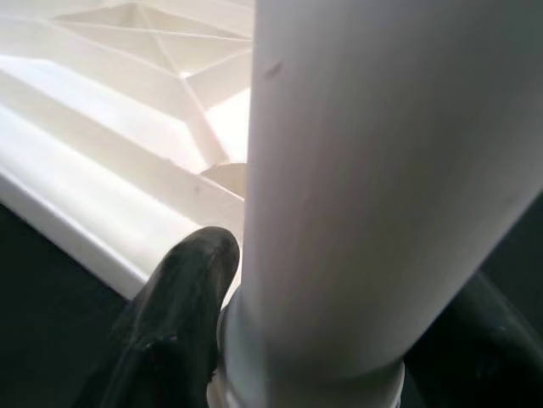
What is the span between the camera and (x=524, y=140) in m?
0.048

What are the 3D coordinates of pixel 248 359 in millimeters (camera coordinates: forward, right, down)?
(66, -5, 31)

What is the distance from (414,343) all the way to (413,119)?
42 millimetres

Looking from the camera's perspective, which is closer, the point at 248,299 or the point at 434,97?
the point at 434,97

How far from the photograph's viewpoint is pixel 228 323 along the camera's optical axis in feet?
0.233

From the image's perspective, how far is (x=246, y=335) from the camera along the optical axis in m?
0.066

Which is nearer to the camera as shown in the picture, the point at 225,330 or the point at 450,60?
the point at 450,60

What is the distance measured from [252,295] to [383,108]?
3.9 centimetres

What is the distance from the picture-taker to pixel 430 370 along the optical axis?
0.201 ft

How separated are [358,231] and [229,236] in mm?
36

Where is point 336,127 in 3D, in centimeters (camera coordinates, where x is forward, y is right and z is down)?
(4.9, 0.9, -1.0)

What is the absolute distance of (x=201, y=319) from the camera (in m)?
0.062

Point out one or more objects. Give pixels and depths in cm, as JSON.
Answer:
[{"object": "leg", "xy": [372, 170], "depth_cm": 5.0}]

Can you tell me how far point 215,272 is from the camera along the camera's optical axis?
2.75 inches

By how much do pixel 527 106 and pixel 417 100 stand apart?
1.4 cm

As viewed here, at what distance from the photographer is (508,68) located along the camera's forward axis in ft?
0.138

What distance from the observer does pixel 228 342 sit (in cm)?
7.0
